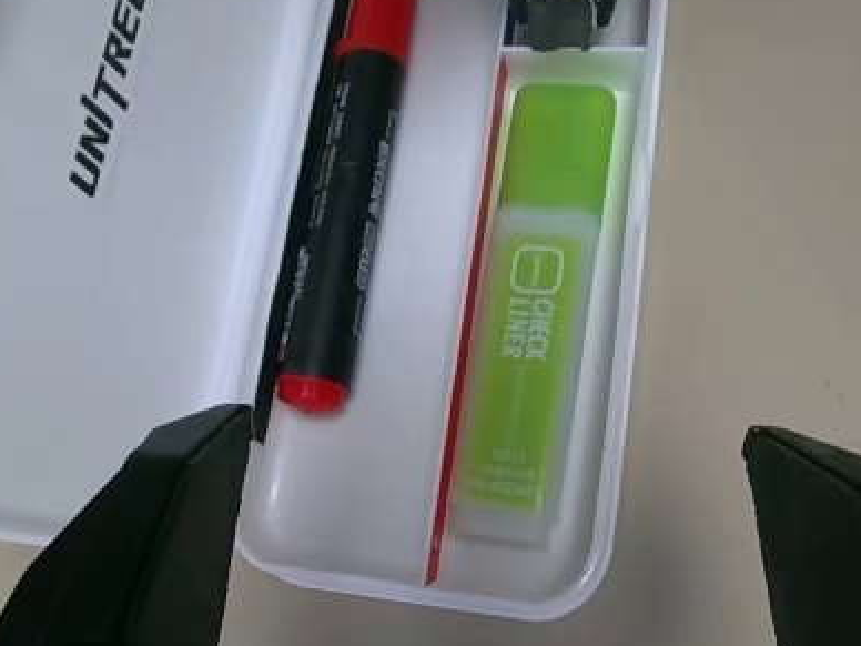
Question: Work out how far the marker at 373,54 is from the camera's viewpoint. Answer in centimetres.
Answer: 22.4

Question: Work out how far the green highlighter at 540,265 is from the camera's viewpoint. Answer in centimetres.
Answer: 20.4

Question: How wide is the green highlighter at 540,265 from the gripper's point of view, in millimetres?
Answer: 24

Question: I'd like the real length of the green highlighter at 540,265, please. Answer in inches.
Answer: 4.5

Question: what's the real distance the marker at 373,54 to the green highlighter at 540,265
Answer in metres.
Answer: 0.074

